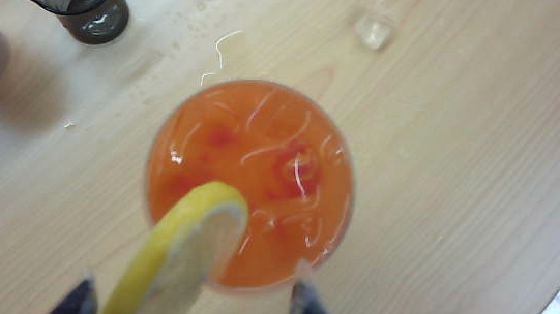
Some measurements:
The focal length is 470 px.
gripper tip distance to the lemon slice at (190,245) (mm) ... 24
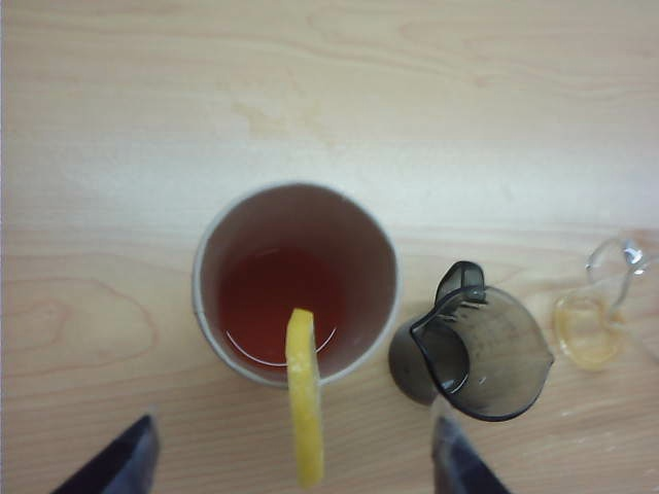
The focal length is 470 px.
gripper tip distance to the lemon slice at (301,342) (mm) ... 39
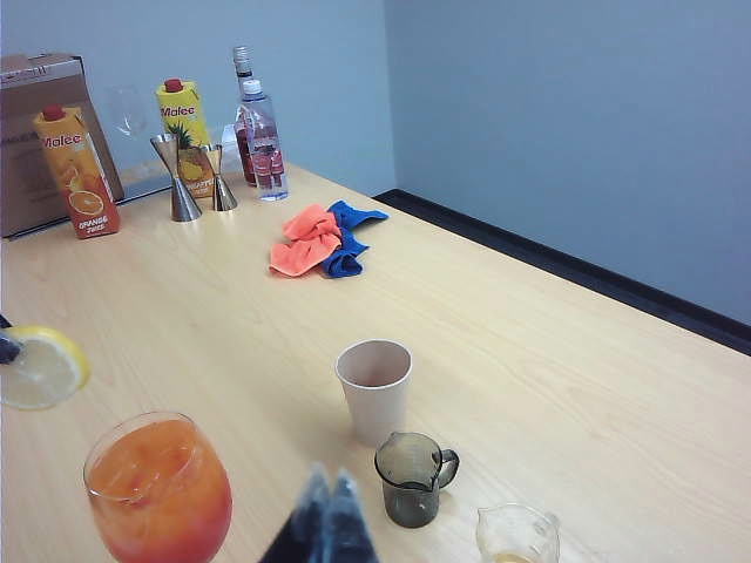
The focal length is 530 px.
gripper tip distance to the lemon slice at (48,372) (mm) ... 254
